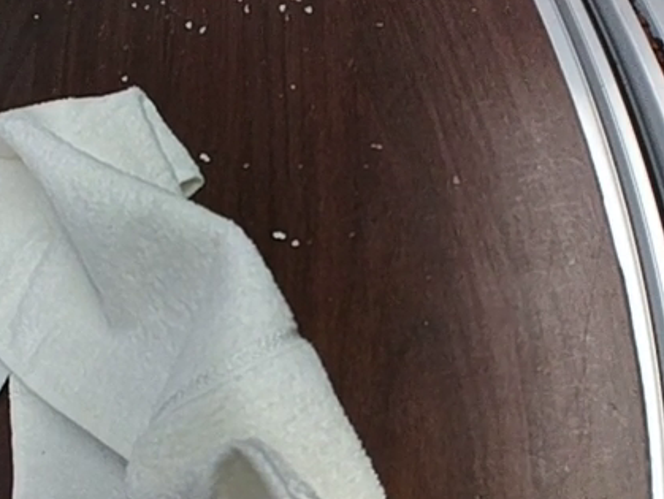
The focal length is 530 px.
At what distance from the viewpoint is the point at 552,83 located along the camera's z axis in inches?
8.10

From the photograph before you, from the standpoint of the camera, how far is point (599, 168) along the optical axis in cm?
19.2

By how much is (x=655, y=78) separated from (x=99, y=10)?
28.9 cm

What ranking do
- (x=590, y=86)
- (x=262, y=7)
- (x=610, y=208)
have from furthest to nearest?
(x=262, y=7) > (x=590, y=86) > (x=610, y=208)

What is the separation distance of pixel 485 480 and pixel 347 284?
8.4cm

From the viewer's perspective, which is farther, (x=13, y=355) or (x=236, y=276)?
(x=13, y=355)

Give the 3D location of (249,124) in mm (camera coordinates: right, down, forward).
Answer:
(-34, -53, 221)

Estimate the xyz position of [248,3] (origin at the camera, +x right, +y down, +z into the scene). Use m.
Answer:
(-0.040, -0.124, 0.247)

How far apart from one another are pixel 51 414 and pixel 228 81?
0.163 metres

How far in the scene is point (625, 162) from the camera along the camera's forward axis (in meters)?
0.192

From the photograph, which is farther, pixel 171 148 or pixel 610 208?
pixel 171 148

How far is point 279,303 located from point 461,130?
0.108 metres

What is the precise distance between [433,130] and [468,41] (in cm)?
5.0

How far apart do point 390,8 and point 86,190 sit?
157 mm

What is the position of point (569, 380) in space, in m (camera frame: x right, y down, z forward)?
(0.082, 0.043, 0.167)

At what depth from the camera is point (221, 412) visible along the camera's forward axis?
124 millimetres

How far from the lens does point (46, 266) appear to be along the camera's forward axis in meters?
0.203

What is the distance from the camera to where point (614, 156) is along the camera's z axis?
19.4cm

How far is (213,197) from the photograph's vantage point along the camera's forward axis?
0.211m

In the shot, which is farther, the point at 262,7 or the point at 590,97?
the point at 262,7

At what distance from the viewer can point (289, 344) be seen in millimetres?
136

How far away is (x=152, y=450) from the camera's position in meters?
0.129

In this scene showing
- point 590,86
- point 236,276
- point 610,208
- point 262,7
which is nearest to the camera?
point 236,276
